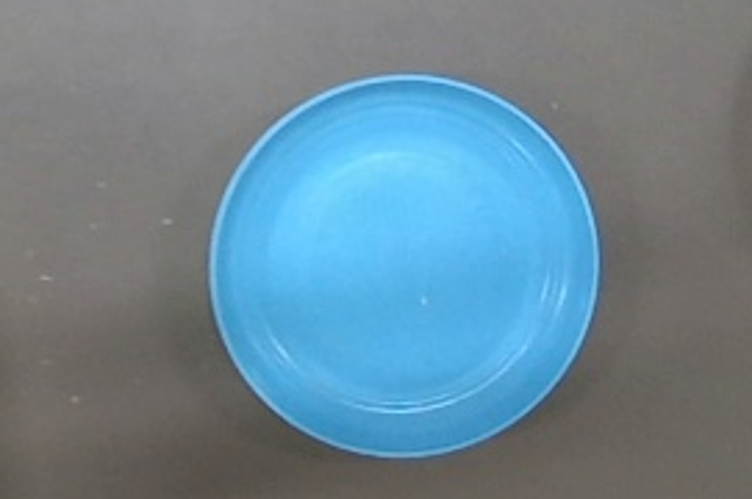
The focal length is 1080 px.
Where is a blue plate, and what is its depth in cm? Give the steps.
Position in the image: (406, 250)
Edge pixels: (212, 266), (597, 266)
Apparent span = 597 - 212 = 385 px
Actual span ≈ 19.8 cm
Depth = focal length × actual span / apparent span = 1080 × 19.8 / 385 = 55.5 cm
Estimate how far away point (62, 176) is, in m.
0.572
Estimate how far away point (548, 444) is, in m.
0.588
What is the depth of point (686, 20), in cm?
55.7
